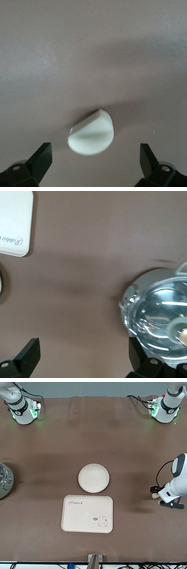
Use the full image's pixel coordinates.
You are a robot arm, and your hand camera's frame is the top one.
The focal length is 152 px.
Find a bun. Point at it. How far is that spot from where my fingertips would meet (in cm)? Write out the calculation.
Where the fingertips would meet: pixel (95, 152), depth ≈ 16.4 cm
Bun: pixel (91, 136), depth ≈ 20.3 cm
Ahead = object depth - fingertip depth = 20.3 - 16.4 = 3.9 cm
Right of the fingertips ≈ -0.8 cm
Down from the fingertips ≈ -0.7 cm
Total distance = √(ahead² + right² + down²) = √(3.9² + (-0.8)² + (-0.7)²) = 4.0 cm
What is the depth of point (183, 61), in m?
0.21
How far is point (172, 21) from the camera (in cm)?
20.1
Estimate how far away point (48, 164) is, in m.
0.14
